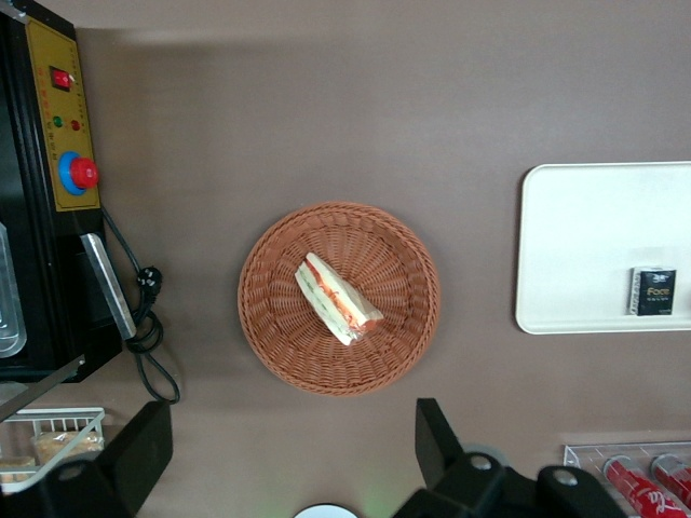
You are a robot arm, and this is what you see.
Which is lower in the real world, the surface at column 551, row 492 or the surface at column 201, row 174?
the surface at column 201, row 174
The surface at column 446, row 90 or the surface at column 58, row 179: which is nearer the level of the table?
the surface at column 446, row 90
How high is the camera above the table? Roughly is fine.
about 65 cm
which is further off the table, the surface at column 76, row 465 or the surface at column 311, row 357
the surface at column 76, row 465
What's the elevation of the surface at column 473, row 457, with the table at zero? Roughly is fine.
about 55 cm
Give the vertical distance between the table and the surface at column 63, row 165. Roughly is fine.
about 10 cm
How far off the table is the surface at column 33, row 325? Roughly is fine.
about 14 cm
